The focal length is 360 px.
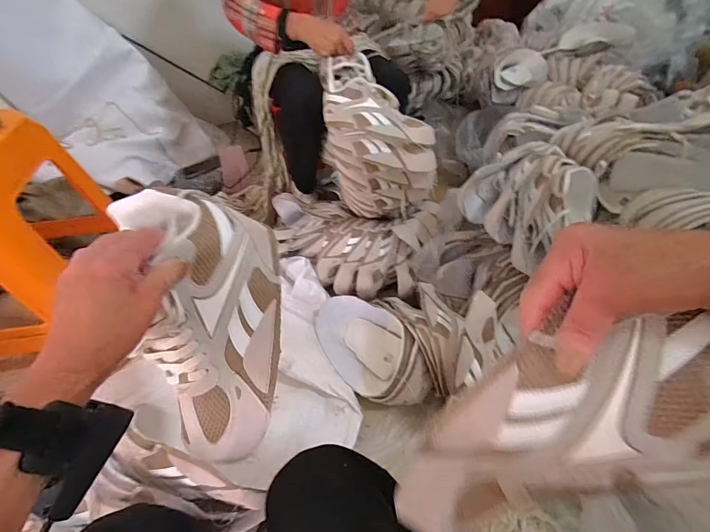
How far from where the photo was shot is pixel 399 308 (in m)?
0.777

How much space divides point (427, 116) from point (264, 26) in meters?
0.776

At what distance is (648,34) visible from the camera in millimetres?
1300

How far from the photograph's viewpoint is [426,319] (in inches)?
27.75

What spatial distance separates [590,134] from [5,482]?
3.032ft

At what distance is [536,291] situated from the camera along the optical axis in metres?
0.213

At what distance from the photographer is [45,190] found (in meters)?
0.993

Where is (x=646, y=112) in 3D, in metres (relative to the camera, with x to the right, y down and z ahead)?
(0.627, -0.330, 0.777)

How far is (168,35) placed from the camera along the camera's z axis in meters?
1.370

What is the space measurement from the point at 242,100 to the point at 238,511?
1171mm

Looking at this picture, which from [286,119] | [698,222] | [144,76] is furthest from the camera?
[144,76]

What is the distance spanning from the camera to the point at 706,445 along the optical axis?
0.188m

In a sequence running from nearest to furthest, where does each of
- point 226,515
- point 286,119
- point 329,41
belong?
point 226,515 < point 329,41 < point 286,119

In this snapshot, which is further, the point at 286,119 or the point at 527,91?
the point at 527,91

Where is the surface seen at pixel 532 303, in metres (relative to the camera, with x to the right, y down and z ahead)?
(0.106, 0.022, 0.215)

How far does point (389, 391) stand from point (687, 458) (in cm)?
54.7

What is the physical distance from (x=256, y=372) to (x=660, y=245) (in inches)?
12.54

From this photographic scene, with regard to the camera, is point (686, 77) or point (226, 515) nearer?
point (226, 515)

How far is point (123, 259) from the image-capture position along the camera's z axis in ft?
0.808

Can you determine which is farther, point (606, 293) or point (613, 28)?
point (613, 28)

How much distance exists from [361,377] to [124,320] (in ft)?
2.013

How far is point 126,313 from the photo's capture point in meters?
0.242

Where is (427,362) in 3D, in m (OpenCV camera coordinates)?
(0.137, 0.181, 0.679)
